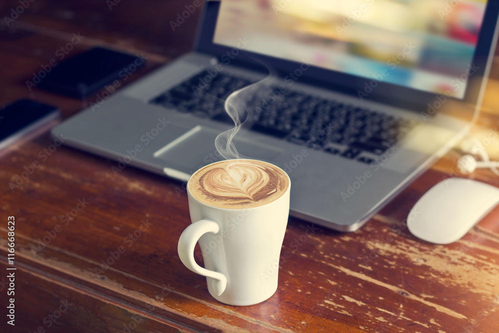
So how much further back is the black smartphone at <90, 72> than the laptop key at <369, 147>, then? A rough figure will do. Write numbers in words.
one hundred seventy-three millimetres

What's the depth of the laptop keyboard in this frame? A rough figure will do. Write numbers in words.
seven hundred sixty-four millimetres

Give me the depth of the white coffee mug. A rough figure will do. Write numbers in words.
five hundred forty-six millimetres

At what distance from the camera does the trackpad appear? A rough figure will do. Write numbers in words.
seven hundred twenty millimetres

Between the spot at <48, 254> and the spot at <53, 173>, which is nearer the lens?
the spot at <48, 254>

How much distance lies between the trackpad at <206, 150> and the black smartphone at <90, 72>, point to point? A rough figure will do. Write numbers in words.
two hundred forty-one millimetres

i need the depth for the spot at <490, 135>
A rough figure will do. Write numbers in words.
seven hundred seventy-six millimetres

